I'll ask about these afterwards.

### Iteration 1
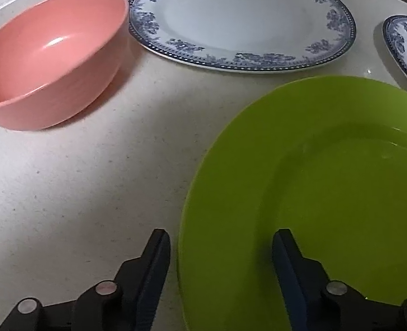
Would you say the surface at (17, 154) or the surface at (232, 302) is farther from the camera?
The surface at (17, 154)

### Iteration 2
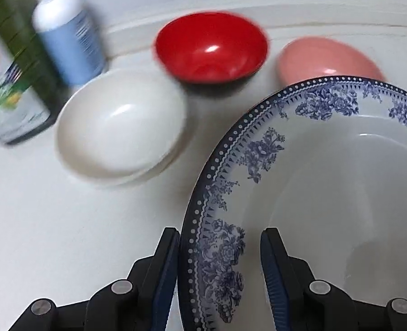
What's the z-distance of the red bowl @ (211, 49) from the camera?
0.307m
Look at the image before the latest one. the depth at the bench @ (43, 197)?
0.143m
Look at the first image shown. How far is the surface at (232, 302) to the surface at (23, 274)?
0.112m

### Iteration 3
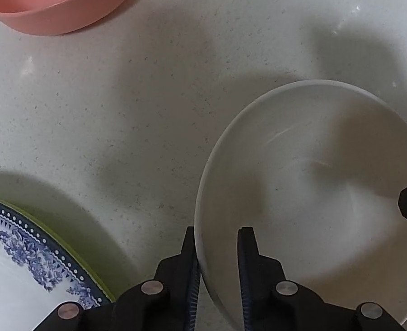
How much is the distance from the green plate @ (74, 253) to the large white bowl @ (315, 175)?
0.133m
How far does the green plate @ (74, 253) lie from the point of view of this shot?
0.119m
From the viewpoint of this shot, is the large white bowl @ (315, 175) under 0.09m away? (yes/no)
No

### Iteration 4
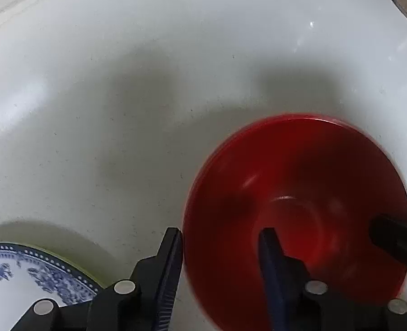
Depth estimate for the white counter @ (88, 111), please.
0.212m
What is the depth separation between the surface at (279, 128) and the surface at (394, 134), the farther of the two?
0.099m
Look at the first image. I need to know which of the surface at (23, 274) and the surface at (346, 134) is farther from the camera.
The surface at (346, 134)
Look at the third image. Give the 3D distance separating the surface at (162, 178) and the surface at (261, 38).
0.118m
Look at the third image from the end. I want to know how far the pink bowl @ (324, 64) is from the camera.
0.293m
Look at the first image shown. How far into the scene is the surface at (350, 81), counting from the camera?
0.153m
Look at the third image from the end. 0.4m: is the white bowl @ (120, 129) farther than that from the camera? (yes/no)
No
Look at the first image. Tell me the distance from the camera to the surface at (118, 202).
0.140m
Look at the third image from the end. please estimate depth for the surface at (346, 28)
0.373m
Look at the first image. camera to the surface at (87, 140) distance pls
0.161m
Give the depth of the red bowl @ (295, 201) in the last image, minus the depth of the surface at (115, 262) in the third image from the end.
-0.058m
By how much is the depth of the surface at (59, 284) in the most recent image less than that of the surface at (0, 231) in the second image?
0.096m
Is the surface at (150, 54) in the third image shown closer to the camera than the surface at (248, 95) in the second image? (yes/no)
Yes
